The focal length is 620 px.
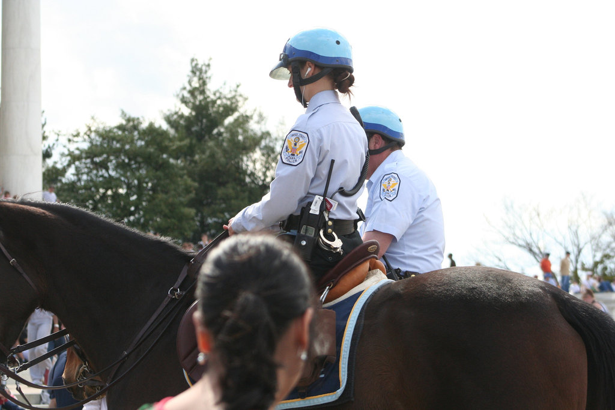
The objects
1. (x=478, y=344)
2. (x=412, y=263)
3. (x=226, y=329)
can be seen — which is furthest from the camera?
(x=412, y=263)

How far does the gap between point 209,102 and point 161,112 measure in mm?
4480

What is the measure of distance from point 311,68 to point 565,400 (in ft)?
7.54

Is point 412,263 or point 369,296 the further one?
point 412,263

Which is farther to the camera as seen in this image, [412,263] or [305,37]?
[412,263]

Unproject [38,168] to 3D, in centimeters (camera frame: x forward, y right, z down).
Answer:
(1692, -738, -99)

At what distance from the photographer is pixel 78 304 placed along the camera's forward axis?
3768mm

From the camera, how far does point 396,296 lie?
10.4 feet

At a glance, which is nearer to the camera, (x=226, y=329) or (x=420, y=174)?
(x=226, y=329)

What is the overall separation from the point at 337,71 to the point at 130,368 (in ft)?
7.05

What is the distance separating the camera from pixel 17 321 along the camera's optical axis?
12.4 feet

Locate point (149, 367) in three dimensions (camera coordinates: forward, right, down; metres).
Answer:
(3.48, -0.89, 0.92)

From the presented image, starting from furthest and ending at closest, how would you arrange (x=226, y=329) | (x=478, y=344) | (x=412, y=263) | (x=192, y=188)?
(x=192, y=188)
(x=412, y=263)
(x=478, y=344)
(x=226, y=329)

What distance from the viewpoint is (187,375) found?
10.8 ft

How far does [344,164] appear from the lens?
3551 millimetres

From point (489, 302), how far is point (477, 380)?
37 centimetres

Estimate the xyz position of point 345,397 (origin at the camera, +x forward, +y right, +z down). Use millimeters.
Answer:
(2967, 184, 925)

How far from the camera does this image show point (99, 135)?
45.0m

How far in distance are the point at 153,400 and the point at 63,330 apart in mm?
1026

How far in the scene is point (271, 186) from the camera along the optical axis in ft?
11.3

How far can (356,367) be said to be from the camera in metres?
3.02

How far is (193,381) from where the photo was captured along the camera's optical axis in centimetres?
323

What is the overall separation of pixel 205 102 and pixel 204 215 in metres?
9.96
